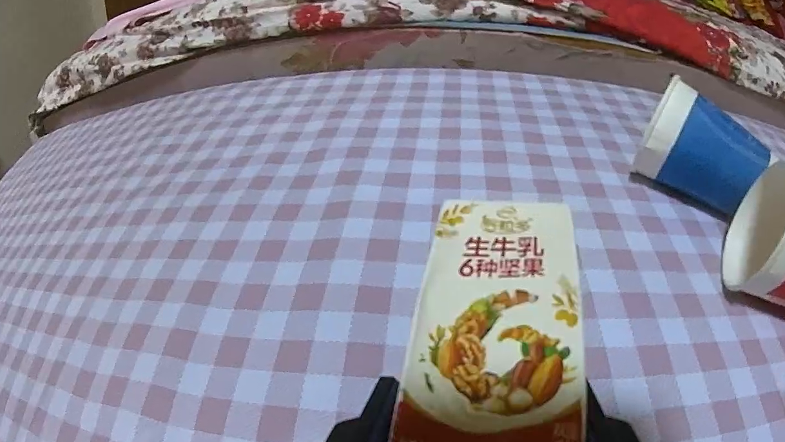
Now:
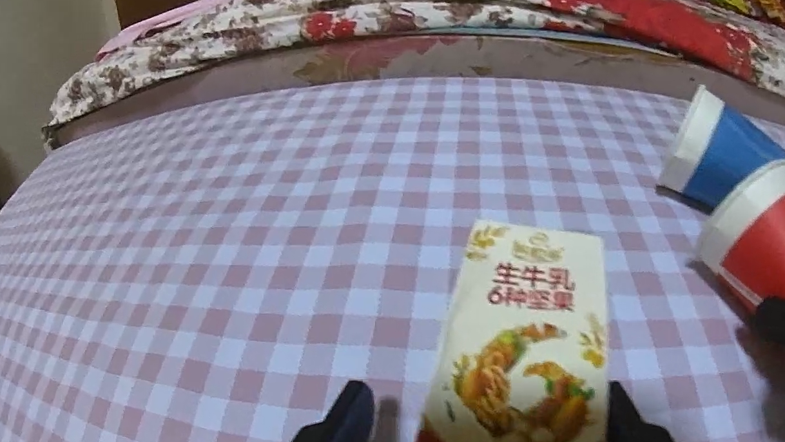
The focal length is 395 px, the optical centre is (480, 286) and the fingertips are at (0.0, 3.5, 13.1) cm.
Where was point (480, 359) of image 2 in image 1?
[455, 329]
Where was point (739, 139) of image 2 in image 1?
[710, 130]
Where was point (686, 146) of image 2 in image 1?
[657, 135]
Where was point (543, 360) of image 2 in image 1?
[517, 324]
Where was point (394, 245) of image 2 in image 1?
[377, 220]
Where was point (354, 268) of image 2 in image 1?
[338, 241]
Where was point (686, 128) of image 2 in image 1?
[658, 118]
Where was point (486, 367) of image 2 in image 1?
[461, 336]
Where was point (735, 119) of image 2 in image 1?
[707, 110]
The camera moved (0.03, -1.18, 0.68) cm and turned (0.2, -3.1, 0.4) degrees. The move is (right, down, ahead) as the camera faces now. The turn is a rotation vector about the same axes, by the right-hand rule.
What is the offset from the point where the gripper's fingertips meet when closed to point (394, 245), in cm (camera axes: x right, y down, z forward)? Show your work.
In image 1: (377, 220)
Lens distortion: small
With the camera's turn undone = (377, 220) rotated by (-0.2, 3.1, -0.4) degrees = (399, 223)
Shift in y = 223 - 245 = -22 px
Pixels from centre = 223 - 286 = -63 px
Depth = (focal length × move down - pixels from centre × move ahead) / shift = (395 × (-1.18) - (-63) × 0.68) / (-22) = (-466.1 - (-42.84)) / (-22) = -423.26 / (-22) = 19.2 cm
Right of the camera = (x - centre x) × depth / focal length = (394 - 480) × 19.2 / 395 = -4.2 cm
Down from the camera = (y - centre y) × depth / focal length = (245 - 286) × 19.2 / 395 = -2.0 cm
Offset = (right, down, depth) - fingertips = (-4.2, -2.0, 19.2) - (0.0, 3.5, 13.1) = (-4.2, -5.5, 6.1) cm
Between the fingers? no
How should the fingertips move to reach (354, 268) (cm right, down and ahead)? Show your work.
In image 1: (338, 241)
Lens distortion: small
With the camera's turn undone = (338, 241) rotated by (-0.2, 3.1, -0.4) degrees = (361, 244)
Shift in y = 244 - 268 = -24 px
Pixels from centre = 244 - 286 = -42 px
Depth = (focal length × move down - pixels from centre × move ahead) / shift = (395 × (-1.18) - (-42) × 0.68) / (-24) = (-466.1 - (-28.56)) / (-24) = -437.54 / (-24) = 18.2 cm
Right of the camera ≈ -6.0 cm
Down from the camera ≈ -0.8 cm
Offset = (right, down, depth) - fingertips = (-6.0, -0.8, 18.2) - (0.0, 3.5, 13.1) = (-6.0, -4.3, 5.1) cm
Between the fingers? no
